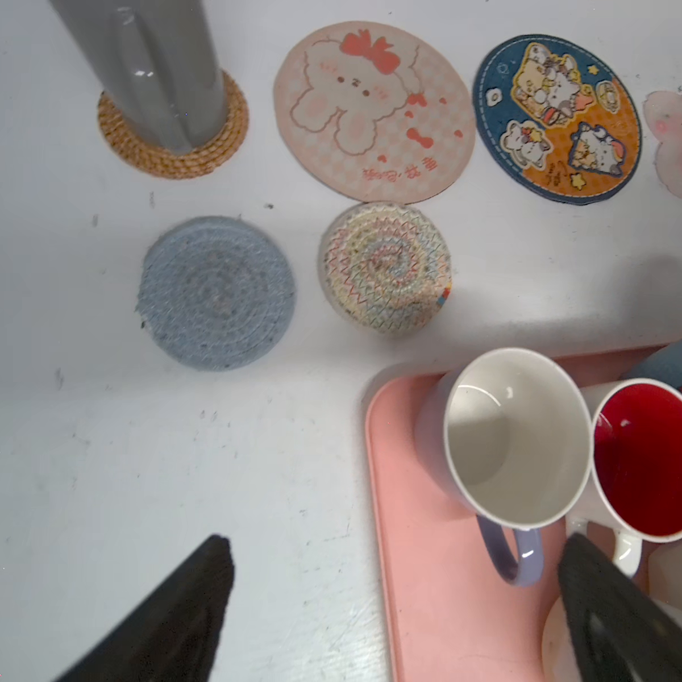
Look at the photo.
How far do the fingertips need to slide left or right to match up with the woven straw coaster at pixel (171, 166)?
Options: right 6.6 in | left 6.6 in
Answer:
left 6.6 in
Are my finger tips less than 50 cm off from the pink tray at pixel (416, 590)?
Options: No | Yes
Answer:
Yes
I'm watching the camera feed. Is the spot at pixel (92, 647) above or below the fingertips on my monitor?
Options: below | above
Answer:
below
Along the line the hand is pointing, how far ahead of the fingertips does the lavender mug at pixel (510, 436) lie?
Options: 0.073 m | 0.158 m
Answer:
0.158 m
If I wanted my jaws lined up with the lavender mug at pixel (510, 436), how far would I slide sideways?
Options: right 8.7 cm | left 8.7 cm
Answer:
right 8.7 cm
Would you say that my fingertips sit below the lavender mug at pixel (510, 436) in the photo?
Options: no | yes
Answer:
yes
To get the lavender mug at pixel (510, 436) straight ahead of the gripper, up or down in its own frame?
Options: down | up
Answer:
down
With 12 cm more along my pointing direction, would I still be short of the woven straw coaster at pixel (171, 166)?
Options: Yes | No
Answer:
Yes
